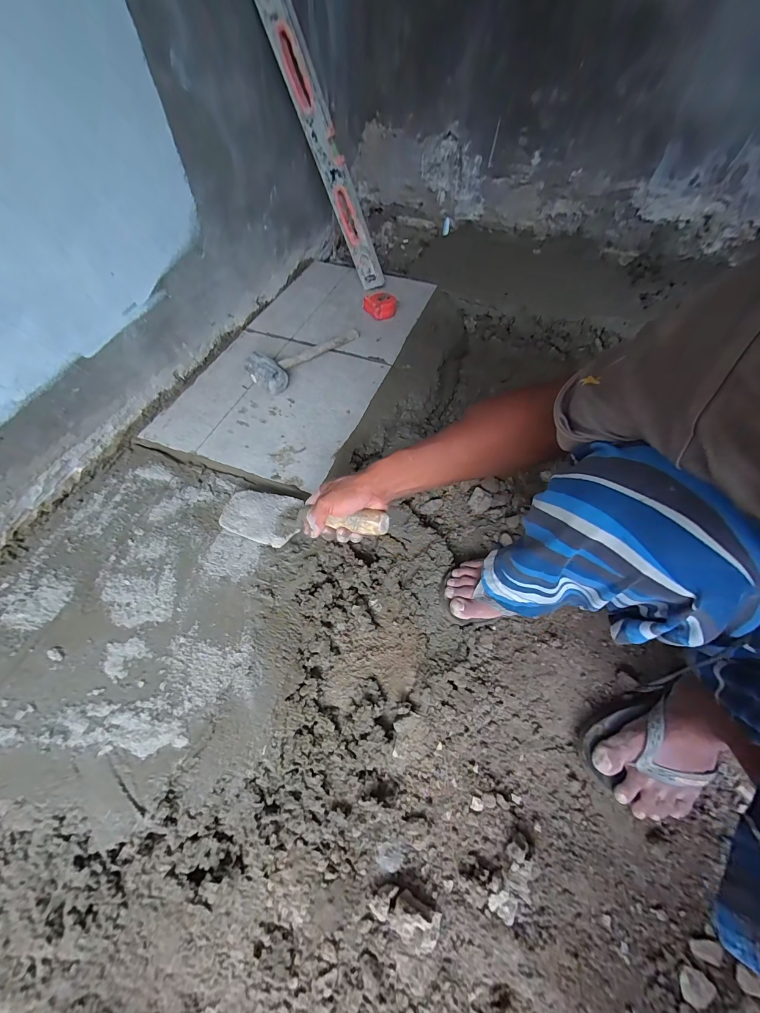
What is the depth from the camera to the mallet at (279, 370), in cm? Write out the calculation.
Edge pixels: (244, 363), (357, 338)
Actual size parallel to the image plane ≈ 26.0 cm
Size in the image = sqrt((357 - 244)^2 + (363 - 338)^2) = 116 px
Focal length ≈ 360 px
Distance = focal length * actual size / size in the image = 360 * 26.0 / 116 = 80.7 cm
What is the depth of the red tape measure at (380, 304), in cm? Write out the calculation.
Edge pixels: (362, 306), (397, 306)
Actual size parallel to the image plane ≈ 9.0 cm
Size in the image = 397 - 362 = 35 px
Distance = focal length * actual size / size in the image = 360 * 9.0 / 35 = 92.6 cm
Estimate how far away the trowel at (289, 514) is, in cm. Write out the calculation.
Edge pixels: (223, 508), (384, 535)
Actual size parallel to the image plane ≈ 24.7 cm
Size in the image = sqrt((384 - 223)^2 + (535 - 508)^2) = 163 px
Distance = focal length * actual size / size in the image = 360 * 24.7 / 163 = 54.6 cm
